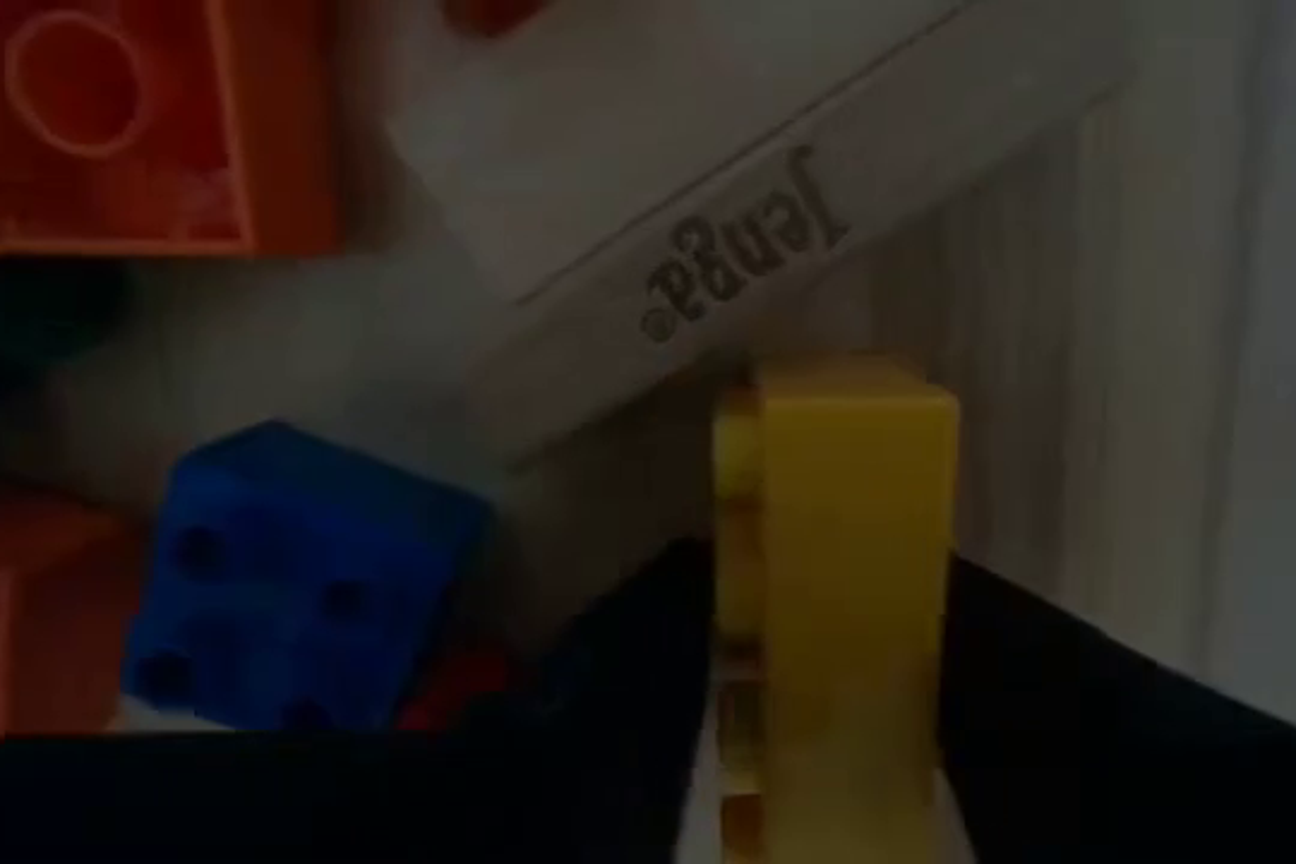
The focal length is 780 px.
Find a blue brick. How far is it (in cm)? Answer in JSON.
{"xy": [315, 548], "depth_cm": 9.0}
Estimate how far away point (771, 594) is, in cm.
7.9
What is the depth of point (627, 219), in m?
0.085
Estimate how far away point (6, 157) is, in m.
0.077
